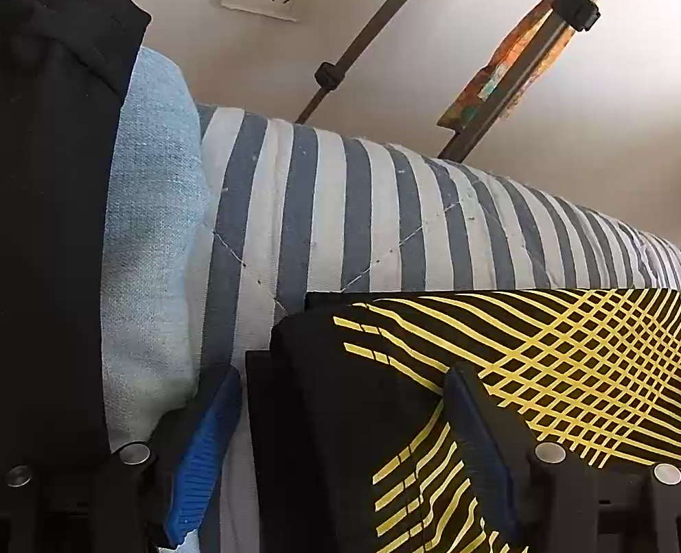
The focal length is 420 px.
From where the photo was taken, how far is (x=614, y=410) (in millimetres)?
144

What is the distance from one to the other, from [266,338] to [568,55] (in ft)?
1.506

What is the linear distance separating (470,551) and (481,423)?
0.044 m

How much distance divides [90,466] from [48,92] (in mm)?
75

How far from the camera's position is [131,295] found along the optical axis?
0.269 feet

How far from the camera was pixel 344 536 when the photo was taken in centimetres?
8.7

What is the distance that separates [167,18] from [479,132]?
1.035 feet

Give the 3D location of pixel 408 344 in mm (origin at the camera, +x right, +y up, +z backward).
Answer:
(18, -18, -112)

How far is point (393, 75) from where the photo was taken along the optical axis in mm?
417

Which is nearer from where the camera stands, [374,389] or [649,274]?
[374,389]

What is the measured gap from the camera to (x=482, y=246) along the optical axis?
0.165m

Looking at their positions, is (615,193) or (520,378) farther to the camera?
(615,193)

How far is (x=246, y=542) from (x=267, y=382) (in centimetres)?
4.7

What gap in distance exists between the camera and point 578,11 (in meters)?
0.164

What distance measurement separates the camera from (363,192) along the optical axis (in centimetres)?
15.2

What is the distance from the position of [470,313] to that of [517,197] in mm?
94

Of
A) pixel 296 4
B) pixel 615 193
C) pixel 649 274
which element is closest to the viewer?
pixel 649 274

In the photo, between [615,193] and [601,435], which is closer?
[601,435]

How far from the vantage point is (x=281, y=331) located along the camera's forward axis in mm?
103

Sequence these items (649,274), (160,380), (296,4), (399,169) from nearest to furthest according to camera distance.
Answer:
(160,380) < (399,169) < (649,274) < (296,4)

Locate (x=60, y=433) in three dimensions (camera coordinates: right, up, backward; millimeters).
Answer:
(-54, -31, -65)

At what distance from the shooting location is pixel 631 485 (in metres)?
0.061

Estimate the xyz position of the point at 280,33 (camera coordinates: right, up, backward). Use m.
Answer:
(-0.060, 0.239, -0.363)
